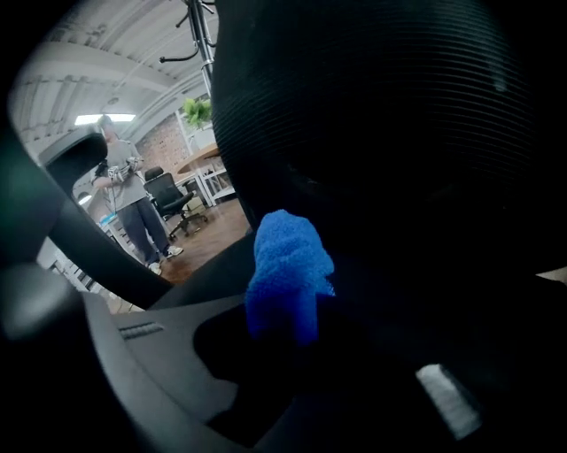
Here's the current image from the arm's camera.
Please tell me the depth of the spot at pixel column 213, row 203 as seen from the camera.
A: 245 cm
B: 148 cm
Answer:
A
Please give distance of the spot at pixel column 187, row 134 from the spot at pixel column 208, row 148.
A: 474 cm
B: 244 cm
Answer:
B
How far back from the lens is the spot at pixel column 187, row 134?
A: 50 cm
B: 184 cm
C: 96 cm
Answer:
B
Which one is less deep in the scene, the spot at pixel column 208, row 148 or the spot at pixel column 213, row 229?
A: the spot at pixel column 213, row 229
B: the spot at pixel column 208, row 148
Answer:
B
